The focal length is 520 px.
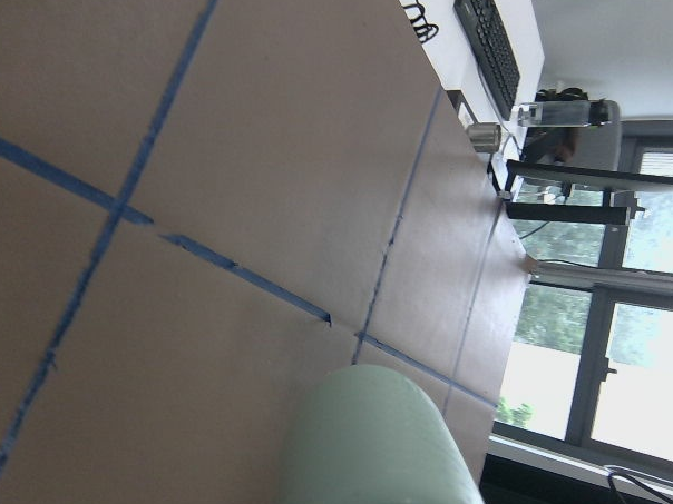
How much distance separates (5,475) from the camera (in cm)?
32.1

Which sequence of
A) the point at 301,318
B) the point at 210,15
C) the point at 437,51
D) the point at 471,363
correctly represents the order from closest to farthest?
the point at 210,15, the point at 301,318, the point at 437,51, the point at 471,363

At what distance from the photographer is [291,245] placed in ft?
1.748

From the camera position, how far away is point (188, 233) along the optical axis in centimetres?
42.0

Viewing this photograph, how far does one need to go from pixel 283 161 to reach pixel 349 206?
0.438ft

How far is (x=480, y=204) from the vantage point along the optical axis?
1015mm

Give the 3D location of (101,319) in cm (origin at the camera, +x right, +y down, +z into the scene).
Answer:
(-16.4, 4.8, 36.5)

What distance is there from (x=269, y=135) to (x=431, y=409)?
379 millimetres

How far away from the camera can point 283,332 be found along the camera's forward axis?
0.539 m

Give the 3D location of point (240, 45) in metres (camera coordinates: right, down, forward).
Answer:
(-0.082, -0.176, 0.442)

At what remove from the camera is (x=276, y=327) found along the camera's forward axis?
1.738 feet

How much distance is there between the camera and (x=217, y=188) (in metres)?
0.441

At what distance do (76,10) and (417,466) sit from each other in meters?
0.340

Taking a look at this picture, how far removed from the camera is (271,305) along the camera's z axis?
51.9cm

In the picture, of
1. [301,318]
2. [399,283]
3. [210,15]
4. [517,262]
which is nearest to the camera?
[210,15]

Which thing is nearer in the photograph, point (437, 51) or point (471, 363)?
point (437, 51)

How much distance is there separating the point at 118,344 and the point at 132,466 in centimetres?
10.1

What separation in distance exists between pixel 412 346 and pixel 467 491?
28.23 inches

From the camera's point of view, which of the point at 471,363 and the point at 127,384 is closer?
the point at 127,384

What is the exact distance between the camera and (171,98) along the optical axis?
0.391m

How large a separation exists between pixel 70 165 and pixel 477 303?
0.897 m

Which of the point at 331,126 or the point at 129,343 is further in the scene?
the point at 331,126

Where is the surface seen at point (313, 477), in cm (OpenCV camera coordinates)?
(-0.5, 5.3, 12.1)
